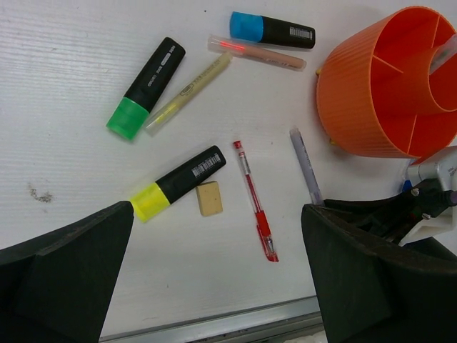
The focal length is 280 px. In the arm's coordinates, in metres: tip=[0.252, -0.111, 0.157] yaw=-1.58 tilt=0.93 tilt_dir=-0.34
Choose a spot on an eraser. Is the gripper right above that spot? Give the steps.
Eraser: pixel (208, 198)
Going straight down, the gripper lands at: (167, 191)
Error right in the picture: about 0.042 m
Error up in the picture: about -0.009 m
Picture right, in the arm's axes = (cos(yaw), sin(yaw)) = (cos(-1.58), sin(-1.58)) = (-0.009, -1.000)
Picture up, in the arm's axes = (-sin(yaw), cos(yaw)) = (1.000, -0.009)
Move = error right * picture right + error up * picture up = 0.042 * (-0.009, -1.000) + (-0.009) * (1.000, -0.009) = (-0.009, -0.042) m
New position = tip + move = (0.252, -0.111) + (-0.009, -0.042) = (0.243, -0.153) m
Distance to move = sqrt((-0.009)^2 + (-0.042)^2) = 0.043 m
Lined up (within 0.02 m)? 0.043 >= 0.02, so no
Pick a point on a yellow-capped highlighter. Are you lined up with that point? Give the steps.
Yellow-capped highlighter: pixel (178, 182)
Going straight down, the gripper lands at: (167, 191)
Error right in the picture: about 0.010 m
Error up in the picture: about 0.008 m
Picture right, in the arm's axes = (cos(yaw), sin(yaw)) = (cos(-1.58), sin(-1.58)) = (-0.009, -1.000)
Picture up, in the arm's axes = (-sin(yaw), cos(yaw)) = (1.000, -0.009)
Move = error right * picture right + error up * picture up = 0.010 * (-0.009, -1.000) + 0.008 * (1.000, -0.009) = (0.008, -0.010) m
New position = tip + move = (0.252, -0.111) + (0.008, -0.010) = (0.260, -0.121) m
Distance to move = sqrt(0.008^2 + (-0.010)^2) = 0.013 m
Lined up (within 0.02 m)? 0.013 < 0.02, so yes
